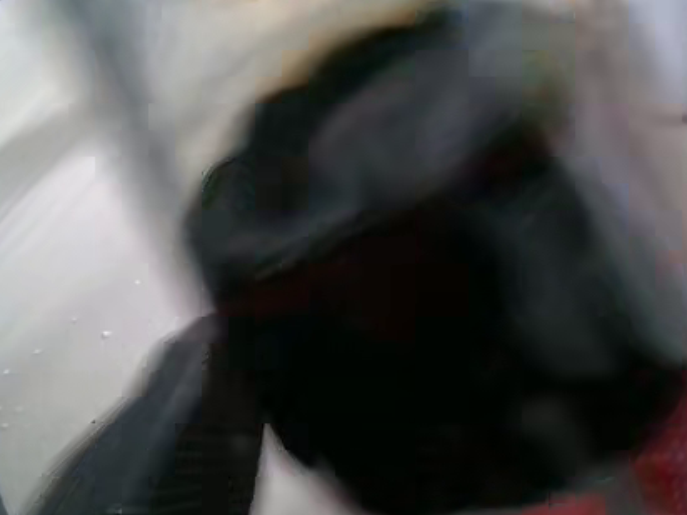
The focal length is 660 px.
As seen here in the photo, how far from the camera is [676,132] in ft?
0.606

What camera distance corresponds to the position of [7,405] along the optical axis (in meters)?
0.248

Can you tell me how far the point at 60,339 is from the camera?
259 mm

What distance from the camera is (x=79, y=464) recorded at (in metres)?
0.066

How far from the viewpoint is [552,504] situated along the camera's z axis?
0.058m

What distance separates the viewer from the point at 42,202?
0.343 meters

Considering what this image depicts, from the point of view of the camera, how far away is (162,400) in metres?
0.070

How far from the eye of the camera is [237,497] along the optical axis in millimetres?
74

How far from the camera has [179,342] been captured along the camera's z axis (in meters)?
0.079
